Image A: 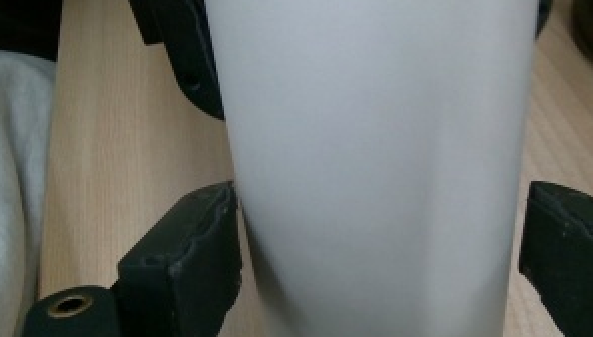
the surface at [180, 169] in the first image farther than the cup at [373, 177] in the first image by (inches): 5.6
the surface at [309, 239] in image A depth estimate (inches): 2.9
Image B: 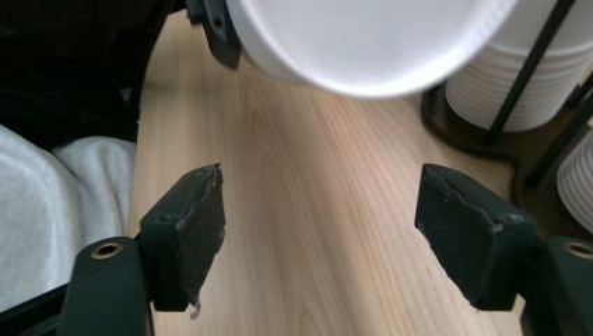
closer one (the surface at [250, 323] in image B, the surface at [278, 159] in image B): surface at [250, 323] in image B
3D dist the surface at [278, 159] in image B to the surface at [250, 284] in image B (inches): 4.1
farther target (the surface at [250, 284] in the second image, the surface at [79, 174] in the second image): surface at [79, 174] in the second image
